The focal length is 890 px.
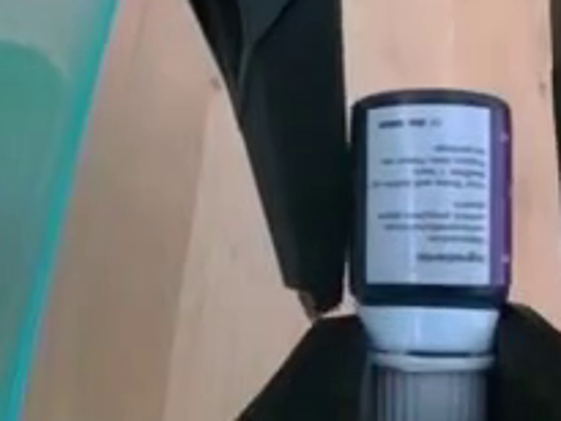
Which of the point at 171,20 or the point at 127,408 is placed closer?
the point at 127,408

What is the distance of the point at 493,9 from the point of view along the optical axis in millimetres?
375

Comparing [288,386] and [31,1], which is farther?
[31,1]

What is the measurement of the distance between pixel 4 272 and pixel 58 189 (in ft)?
0.10

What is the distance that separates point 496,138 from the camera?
0.11m

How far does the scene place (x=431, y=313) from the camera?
0.10 metres

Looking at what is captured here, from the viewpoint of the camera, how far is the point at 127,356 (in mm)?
247

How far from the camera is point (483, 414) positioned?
0.10 m

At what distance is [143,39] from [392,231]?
0.725ft

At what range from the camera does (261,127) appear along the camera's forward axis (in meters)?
0.12

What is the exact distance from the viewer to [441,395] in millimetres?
99

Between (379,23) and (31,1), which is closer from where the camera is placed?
(31,1)

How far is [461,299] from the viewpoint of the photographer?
10.3 cm

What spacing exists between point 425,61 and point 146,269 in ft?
0.49

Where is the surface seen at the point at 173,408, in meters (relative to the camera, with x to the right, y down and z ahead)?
(-0.028, 0.053, 0.242)

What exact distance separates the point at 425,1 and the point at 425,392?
0.29 metres

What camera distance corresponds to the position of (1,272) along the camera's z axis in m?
0.25

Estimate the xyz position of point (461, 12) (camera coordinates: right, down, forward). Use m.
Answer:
(0.077, -0.084, 0.367)

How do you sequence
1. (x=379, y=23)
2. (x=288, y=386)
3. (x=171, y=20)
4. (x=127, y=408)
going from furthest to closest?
(x=379, y=23)
(x=171, y=20)
(x=127, y=408)
(x=288, y=386)

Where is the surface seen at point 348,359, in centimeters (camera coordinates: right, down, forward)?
(0.7, 1.5, 8.7)

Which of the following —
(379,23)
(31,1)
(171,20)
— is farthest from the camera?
(379,23)

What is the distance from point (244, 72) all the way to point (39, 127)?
17.5 cm

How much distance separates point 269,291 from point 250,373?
28 mm
